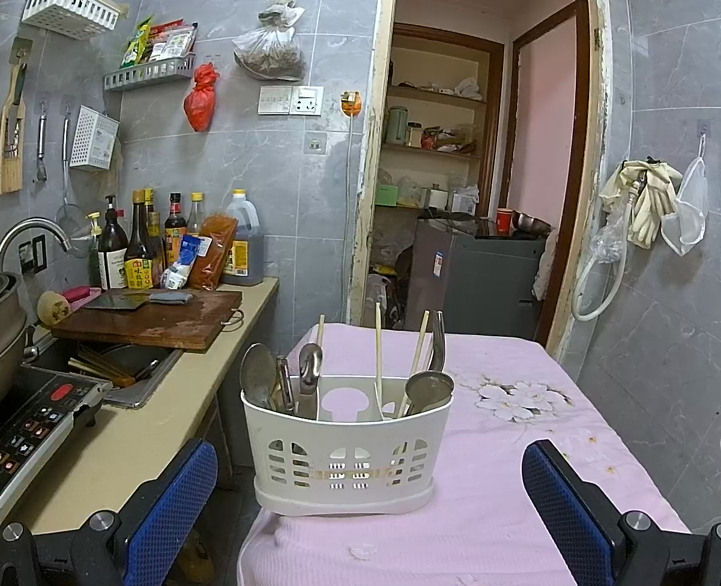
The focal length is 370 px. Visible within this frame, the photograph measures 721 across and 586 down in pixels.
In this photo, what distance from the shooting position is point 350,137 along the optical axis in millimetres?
939

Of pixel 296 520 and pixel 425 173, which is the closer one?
pixel 296 520

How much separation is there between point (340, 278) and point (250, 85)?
61.8 cm

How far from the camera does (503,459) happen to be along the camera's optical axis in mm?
405

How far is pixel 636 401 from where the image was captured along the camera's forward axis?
0.84 metres

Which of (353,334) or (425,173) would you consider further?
(425,173)

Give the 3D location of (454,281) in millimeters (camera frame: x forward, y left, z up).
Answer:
(1438, -372, 48)

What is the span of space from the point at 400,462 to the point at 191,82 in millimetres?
1071

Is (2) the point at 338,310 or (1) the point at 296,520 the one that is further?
(2) the point at 338,310

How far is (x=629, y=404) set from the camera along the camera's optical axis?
2.837ft

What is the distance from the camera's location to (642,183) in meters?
0.80

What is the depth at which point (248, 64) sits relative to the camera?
0.78 metres

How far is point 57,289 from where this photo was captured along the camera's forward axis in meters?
0.69

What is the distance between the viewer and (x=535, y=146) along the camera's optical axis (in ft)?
5.48

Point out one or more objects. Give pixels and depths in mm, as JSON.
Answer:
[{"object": "doorway", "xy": [472, 171], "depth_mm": 2252}, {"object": "pink floral tablecloth", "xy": [472, 567], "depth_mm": 249}, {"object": "wooden cutting board", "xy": [154, 321], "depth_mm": 628}, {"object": "counter", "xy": [148, 429], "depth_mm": 386}, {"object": "white slotted utensil holder", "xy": [344, 447], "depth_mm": 287}]

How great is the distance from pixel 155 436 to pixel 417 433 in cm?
31.6

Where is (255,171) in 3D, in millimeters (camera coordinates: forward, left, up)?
(947, 285, 336)

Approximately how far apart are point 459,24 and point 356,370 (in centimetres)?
232.1
